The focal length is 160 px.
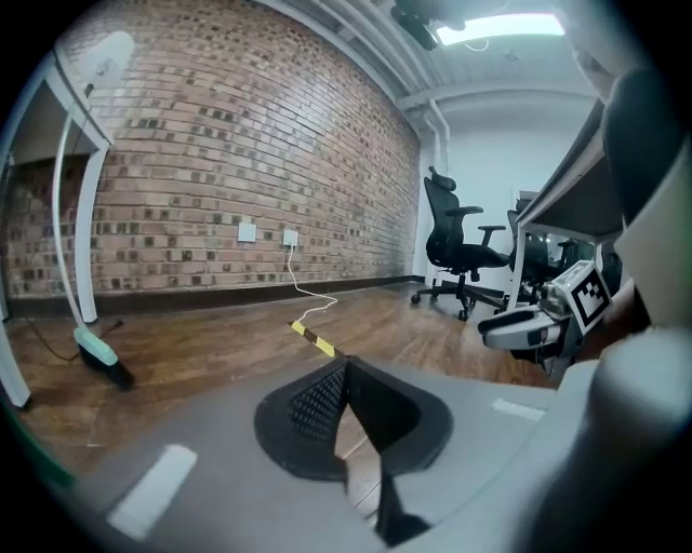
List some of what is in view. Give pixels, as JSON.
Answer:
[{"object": "black office chair", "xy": [460, 243]}]

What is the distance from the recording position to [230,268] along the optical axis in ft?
2.38

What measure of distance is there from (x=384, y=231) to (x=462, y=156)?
1722 millimetres

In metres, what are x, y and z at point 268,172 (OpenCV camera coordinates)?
(-0.422, -0.572, 0.764)

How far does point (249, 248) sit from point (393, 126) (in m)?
2.12

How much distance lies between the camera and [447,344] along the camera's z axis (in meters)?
0.58

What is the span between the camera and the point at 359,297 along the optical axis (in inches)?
46.97

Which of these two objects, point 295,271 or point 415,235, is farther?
point 415,235

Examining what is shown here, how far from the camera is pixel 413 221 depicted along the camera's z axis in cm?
218.6

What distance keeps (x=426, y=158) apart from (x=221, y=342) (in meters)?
3.19

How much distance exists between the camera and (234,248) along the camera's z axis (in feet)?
2.37

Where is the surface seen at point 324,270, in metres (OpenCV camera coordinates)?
(-0.147, -0.037, 1.175)

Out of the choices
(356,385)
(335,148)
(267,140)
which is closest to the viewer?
(356,385)

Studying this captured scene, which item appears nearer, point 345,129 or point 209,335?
point 209,335

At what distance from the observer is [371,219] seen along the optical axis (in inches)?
58.31

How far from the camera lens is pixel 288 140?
78.9cm

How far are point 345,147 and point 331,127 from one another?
189mm

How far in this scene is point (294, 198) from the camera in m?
0.91
